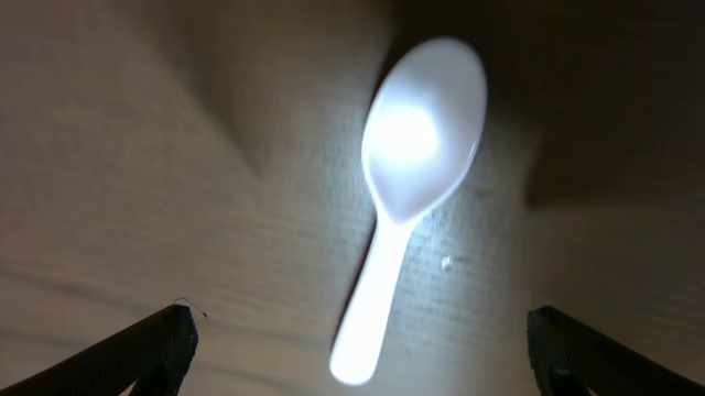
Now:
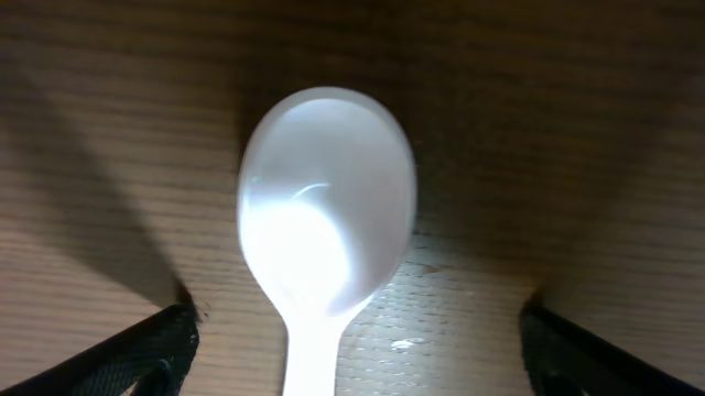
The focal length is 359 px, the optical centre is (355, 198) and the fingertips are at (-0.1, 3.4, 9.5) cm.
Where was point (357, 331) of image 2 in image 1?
[418, 243]
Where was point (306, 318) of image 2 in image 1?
[389, 215]
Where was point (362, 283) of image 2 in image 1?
[435, 192]
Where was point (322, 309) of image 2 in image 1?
[403, 210]
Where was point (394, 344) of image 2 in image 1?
[444, 261]
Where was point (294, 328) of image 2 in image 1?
[380, 225]
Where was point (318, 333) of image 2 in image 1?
[394, 234]
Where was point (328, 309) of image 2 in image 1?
[408, 210]
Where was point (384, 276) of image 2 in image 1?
[451, 188]
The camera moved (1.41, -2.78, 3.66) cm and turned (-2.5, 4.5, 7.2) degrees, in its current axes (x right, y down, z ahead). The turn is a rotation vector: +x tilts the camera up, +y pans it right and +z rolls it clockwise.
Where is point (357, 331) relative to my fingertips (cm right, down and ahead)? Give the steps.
In image 1: (418, 243)
Lens distortion: small
With the camera's turn undone = (418, 243) rotated by (2.5, -4.5, -7.2) degrees = (393, 220)
Parallax in y = 220 - 331 = -111 px
Pixels from centre = 220 - 198 = 22 px
Depth = (focal length * move down - pixels from centre * move ahead) / parallax = (359 * (-2.78) - 22 * 3.66) / (-111) = (-998.02 - 80.52) / (-111) = -1078.54 / (-111) = 9.7 cm
Right of the camera = (x - centre x) * depth / focal length = (357 - 355) * 9.7 / 359 = 0.1 cm
Down from the camera = (y - centre y) * depth / focal length = (331 - 198) * 9.7 / 359 = 3.6 cm
From the fingertips = (right, down, depth) - fingertips = (0.1, 3.6, 9.7) - (-0.1, 3.4, 9.5) = (0.2, 0.2, 0.2) cm
Between the fingers? yes
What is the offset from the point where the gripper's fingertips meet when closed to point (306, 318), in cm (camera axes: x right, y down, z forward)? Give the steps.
In image 1: (389, 215)
Lens distortion: small
With the camera's turn undone = (389, 215) rotated by (2.5, -4.5, -7.2) degrees = (362, 197)
Parallax in y = 197 - 318 = -121 px
Pixels from centre = 197 - 198 = -1 px
Depth = (focal length * move down - pixels from centre * move ahead) / parallax = (359 * (-2.78) - (-1) * 3.66) / (-121) = (-998.02 - (-3.66)) / (-121) = -994.36 / (-121) = 8.2 cm
Right of the camera = (x - centre x) * depth / focal length = (306 - 355) * 8.2 / 359 = -1.1 cm
Down from the camera = (y - centre y) * depth / focal length = (318 - 198) * 8.2 / 359 = 2.7 cm
From the fingertips = (right, down, depth) - fingertips = (-1.1, 2.7, 8.2) - (-0.1, 3.4, 9.5) = (-1.0, -0.7, -1.3) cm
Between the fingers? maybe
